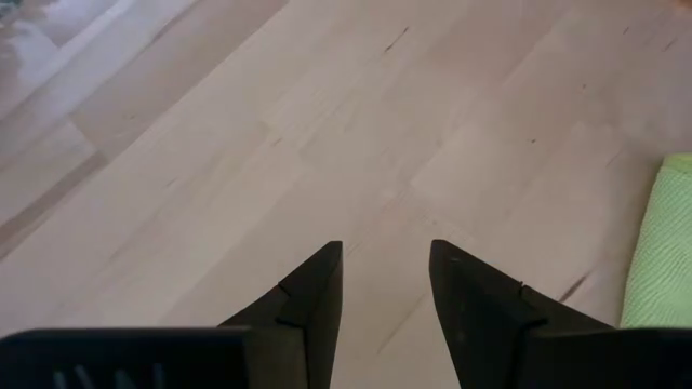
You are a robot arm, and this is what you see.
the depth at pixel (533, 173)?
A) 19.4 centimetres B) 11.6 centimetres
A) 19.4 centimetres
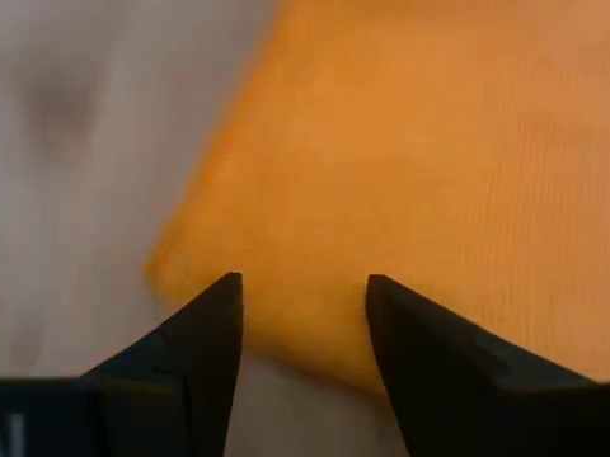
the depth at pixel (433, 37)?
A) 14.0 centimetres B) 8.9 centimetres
A) 14.0 centimetres
